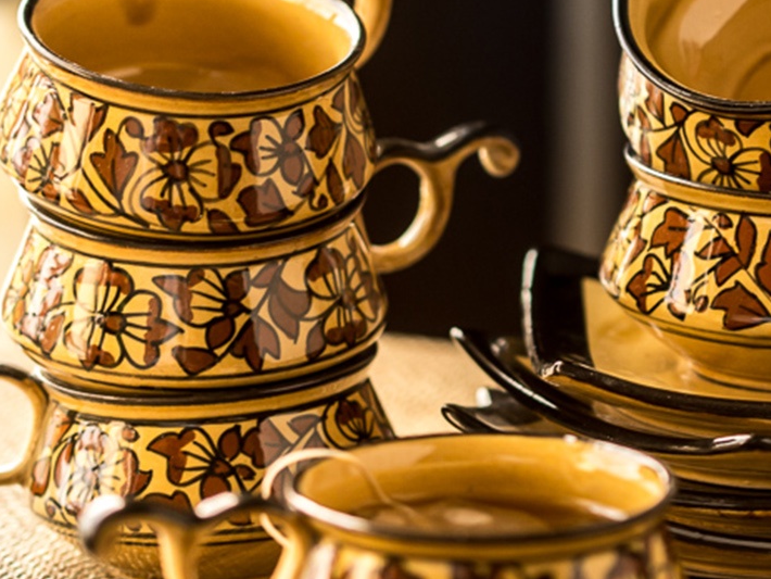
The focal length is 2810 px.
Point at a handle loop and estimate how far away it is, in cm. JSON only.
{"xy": [187, 549], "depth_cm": 60.8}
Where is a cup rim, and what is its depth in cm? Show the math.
Location: (481, 537)
Edges: (281, 495), (675, 490)
Span in pixels = √((675 - 281)² + (495 - 490)²) = 394 px
True span ≈ 8.2 cm
Distance from the camera = focal length × true span / span in pixels = 2810 × 8.2 / 394 = 58.5 cm
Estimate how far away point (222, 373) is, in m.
0.717
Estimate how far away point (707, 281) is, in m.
0.725
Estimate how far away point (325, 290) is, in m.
0.736
